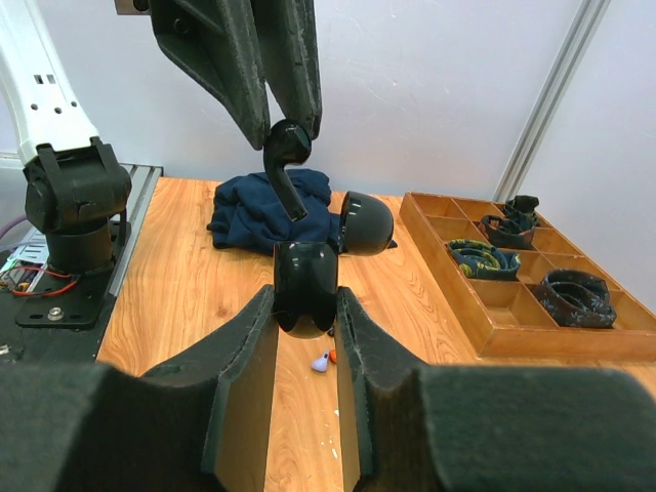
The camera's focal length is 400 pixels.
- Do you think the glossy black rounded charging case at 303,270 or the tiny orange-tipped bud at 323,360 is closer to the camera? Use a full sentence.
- Weighing the glossy black rounded charging case at 303,270 against the tiny orange-tipped bud at 323,360 for camera distance, the nearer is the glossy black rounded charging case.
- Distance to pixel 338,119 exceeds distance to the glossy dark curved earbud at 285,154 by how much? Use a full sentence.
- The depth gap between the glossy dark curved earbud at 285,154 and the farther pixel 338,119 is 627mm.
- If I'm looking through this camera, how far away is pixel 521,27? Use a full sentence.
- The scene depth at pixel 521,27 is 714mm.
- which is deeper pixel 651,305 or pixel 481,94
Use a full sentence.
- Of pixel 651,305 and pixel 481,94, the one with the larger depth is pixel 481,94.
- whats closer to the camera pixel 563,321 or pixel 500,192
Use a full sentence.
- Comparing pixel 563,321 with pixel 500,192, the nearer to the camera is pixel 563,321.
